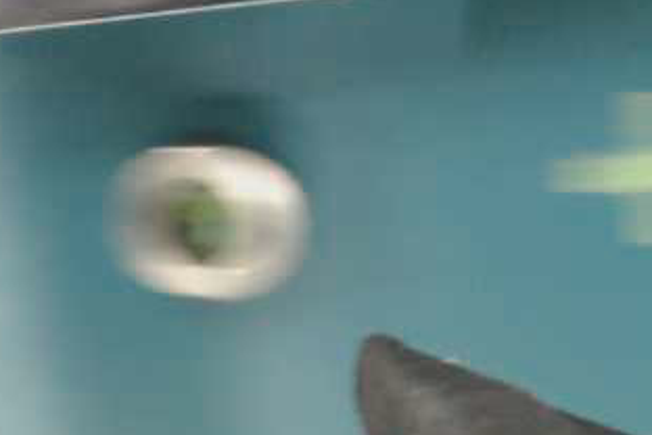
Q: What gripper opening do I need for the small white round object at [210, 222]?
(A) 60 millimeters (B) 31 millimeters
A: B
